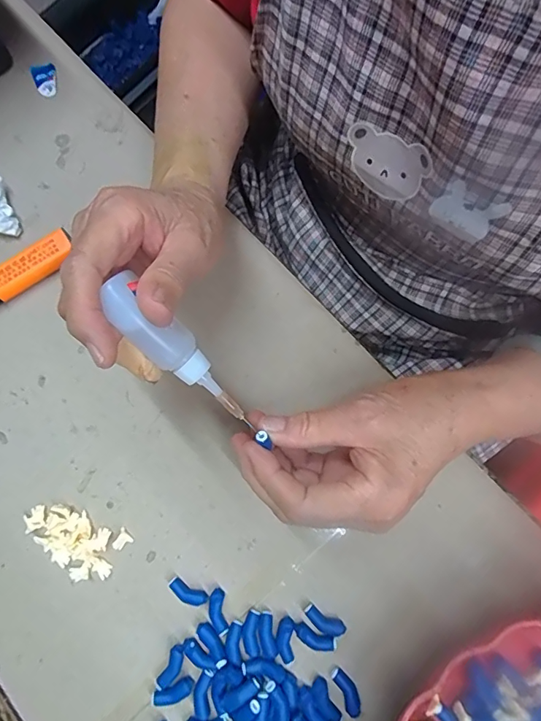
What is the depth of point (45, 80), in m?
0.363
